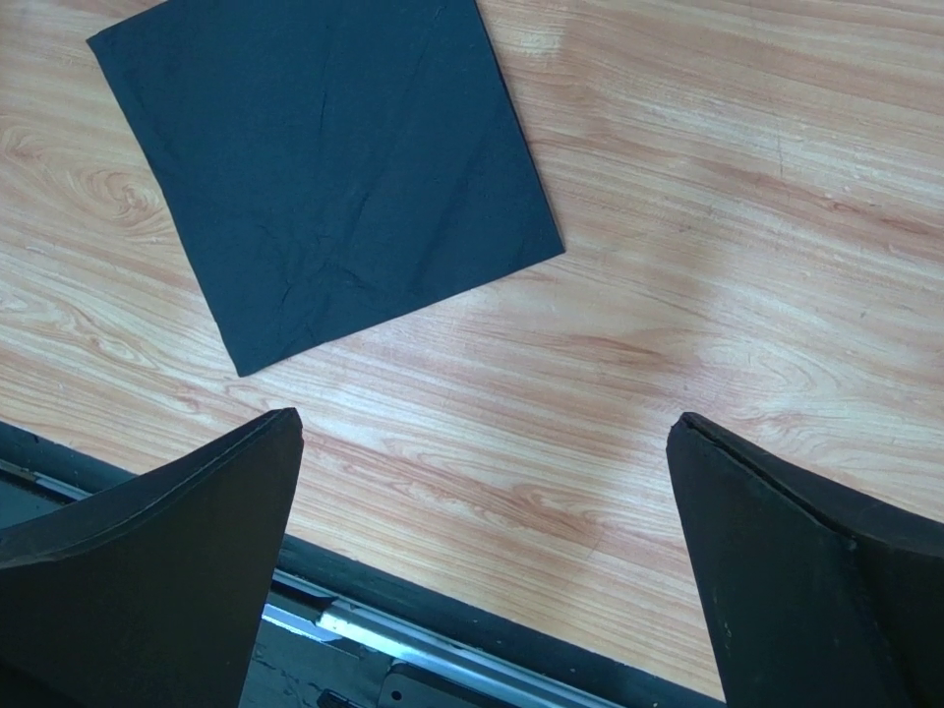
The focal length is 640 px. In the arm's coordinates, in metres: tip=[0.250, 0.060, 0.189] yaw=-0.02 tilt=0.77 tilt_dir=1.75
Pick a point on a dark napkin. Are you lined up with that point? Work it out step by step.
Dark napkin: at (323, 121)
Where the gripper would land, going straight down: (553, 341)
Gap right in the picture ≈ -0.119 m
Gap up in the picture ≈ 0.114 m
Picture right, in the arm's axes = (cos(yaw), sin(yaw)) = (cos(-0.02), sin(-0.02)) = (1.000, -0.020)
Picture up, in the arm's axes = (-sin(yaw), cos(yaw)) = (0.020, 1.000)
Move = gap right · picture right + gap up · picture up = -0.119 · (1.000, -0.020) + 0.114 · (0.020, 1.000) = (-0.117, 0.116) m
Target = tip + move = (0.250, 0.060) + (-0.117, 0.116) = (0.133, 0.176) m
Distance to move = √((-0.117)² + 0.116²) = 0.165 m
Lined up (within 0.02 m)? 0.165 ≥ 0.02, so no
